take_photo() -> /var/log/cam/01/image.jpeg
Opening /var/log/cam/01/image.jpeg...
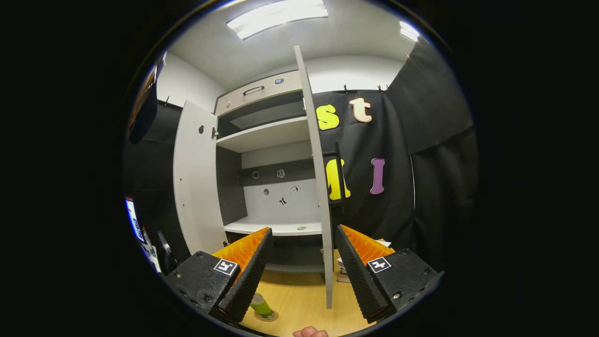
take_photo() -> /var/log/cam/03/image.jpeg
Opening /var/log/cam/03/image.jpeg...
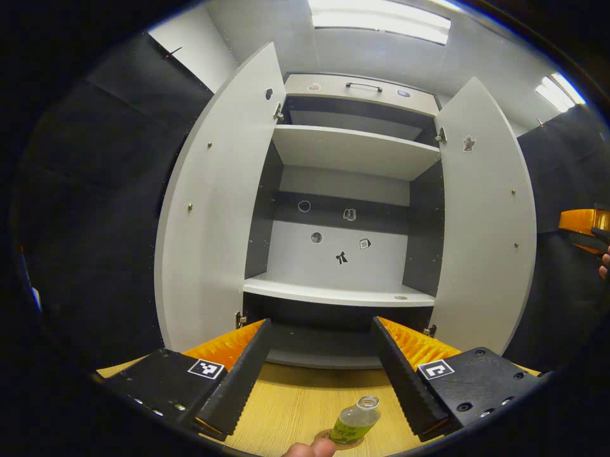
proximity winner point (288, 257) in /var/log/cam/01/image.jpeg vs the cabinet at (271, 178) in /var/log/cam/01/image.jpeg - point (288, 257) in /var/log/cam/01/image.jpeg
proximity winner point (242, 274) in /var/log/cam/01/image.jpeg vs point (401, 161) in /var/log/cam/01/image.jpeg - point (242, 274) in /var/log/cam/01/image.jpeg
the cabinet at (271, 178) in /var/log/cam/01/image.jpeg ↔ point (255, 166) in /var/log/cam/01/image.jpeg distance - 13 centimetres
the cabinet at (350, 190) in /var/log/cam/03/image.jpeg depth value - 68 centimetres
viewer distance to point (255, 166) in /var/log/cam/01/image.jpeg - 82 centimetres
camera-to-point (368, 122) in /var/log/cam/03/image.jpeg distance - 58 centimetres
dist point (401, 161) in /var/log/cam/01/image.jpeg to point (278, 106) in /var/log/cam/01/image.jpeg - 94 centimetres
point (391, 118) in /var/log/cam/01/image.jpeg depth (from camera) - 84 centimetres
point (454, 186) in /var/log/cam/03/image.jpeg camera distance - 37 centimetres
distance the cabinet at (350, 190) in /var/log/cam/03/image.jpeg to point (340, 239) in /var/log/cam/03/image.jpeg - 19 centimetres
